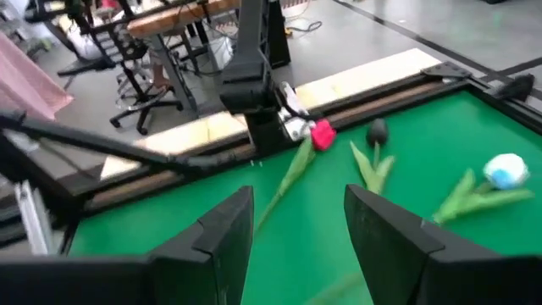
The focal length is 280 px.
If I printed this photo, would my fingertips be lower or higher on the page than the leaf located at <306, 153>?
Lower.
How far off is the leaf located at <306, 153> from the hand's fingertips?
32.9 cm.
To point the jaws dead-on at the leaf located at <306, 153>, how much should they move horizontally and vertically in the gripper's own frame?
4.6 cm right / 10.2 cm down.
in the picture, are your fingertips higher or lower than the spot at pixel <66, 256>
Higher.
